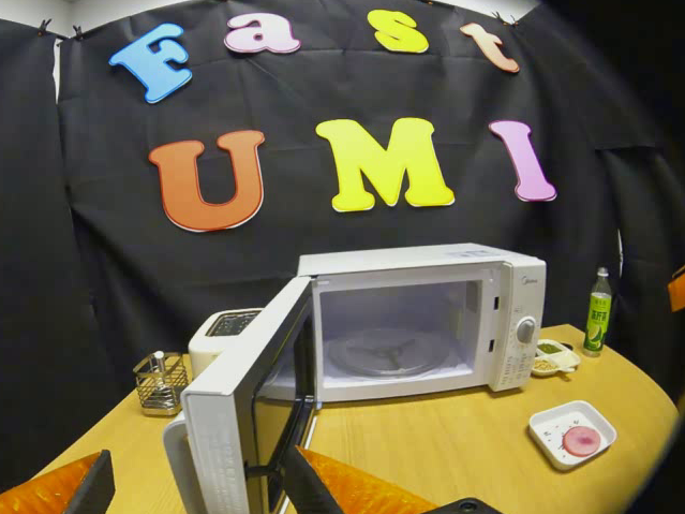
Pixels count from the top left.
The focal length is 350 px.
range to the toaster at (225, 323) = 518 millimeters
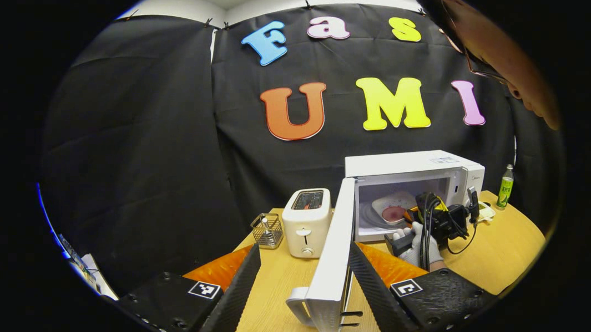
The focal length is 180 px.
range to the open door at (334, 257) = 140 millimeters
